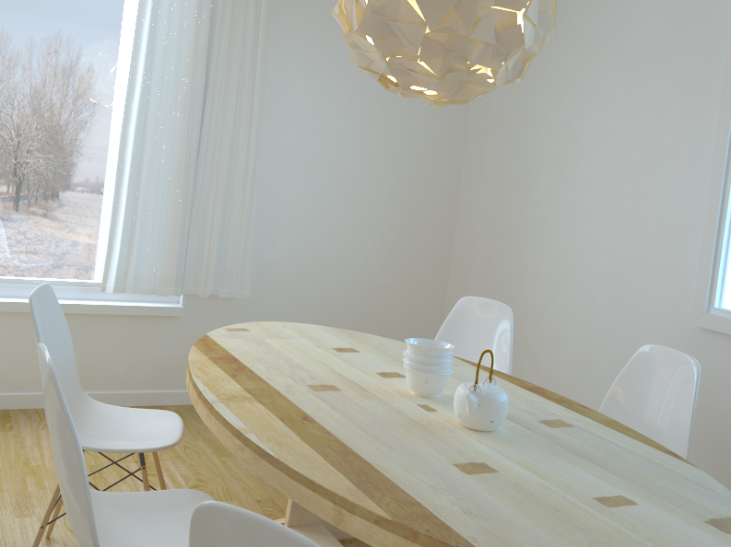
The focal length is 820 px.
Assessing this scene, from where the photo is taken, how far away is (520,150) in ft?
15.2

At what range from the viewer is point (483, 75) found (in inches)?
82.6

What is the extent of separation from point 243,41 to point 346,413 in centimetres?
267

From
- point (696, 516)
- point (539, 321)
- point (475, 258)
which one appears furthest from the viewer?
point (475, 258)

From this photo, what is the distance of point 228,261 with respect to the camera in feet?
14.5

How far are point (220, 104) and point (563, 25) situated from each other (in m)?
1.90

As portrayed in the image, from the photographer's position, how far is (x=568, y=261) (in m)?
4.26

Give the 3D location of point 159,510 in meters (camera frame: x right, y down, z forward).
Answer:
(-0.53, 0.60, 2.13)

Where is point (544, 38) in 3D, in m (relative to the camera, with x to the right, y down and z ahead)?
(0.48, -0.64, 2.17)

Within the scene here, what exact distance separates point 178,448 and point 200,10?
2.19m

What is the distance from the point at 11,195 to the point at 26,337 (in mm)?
710

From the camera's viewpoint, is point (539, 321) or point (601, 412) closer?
point (601, 412)

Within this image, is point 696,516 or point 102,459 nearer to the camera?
point 696,516

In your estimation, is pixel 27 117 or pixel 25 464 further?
pixel 27 117

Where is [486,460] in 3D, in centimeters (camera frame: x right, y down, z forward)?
(29, 44, 200)

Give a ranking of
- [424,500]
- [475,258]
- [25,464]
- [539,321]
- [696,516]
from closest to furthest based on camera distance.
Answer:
1. [424,500]
2. [696,516]
3. [25,464]
4. [539,321]
5. [475,258]

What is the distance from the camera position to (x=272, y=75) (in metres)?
4.43

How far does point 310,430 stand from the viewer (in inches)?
80.9

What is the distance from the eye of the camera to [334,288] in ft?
15.9

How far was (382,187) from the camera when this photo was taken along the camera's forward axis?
4874 millimetres

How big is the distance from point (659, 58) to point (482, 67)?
79.0 inches

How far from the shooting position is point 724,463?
135 inches

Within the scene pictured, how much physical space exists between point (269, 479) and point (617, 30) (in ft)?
10.1
